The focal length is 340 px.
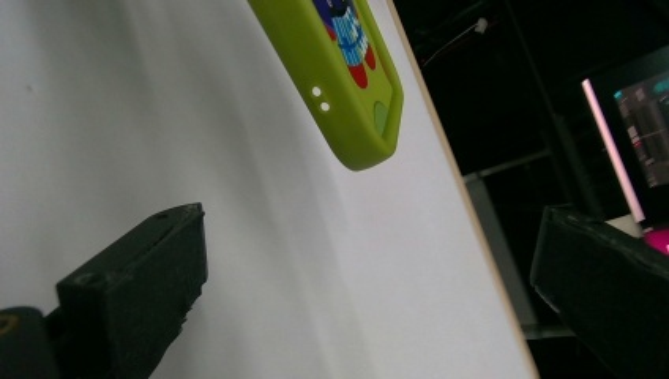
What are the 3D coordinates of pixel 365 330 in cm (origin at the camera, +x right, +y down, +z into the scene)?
(1.8, 8.3, 20.2)

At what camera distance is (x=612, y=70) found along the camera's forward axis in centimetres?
115.4

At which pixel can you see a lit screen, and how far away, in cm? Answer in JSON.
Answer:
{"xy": [642, 119], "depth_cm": 116.2}

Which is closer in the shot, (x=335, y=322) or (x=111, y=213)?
(x=111, y=213)

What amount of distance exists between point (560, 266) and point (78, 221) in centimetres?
14.1

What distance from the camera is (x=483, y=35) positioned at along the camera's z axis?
4.833 ft

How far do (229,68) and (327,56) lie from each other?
10.9 cm

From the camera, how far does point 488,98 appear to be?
4.775 feet

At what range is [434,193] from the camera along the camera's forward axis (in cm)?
35.1

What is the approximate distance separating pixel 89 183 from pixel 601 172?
61.77 inches

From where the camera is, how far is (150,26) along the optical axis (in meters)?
0.154

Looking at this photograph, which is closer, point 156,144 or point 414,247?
point 156,144

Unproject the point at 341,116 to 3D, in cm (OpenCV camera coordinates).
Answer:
(0.2, -2.1, 10.0)

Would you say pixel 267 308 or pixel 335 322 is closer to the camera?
pixel 267 308

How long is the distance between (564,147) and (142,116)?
3.660ft

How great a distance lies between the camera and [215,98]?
0.170 meters

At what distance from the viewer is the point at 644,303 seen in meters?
0.064

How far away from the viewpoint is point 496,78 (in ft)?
4.727
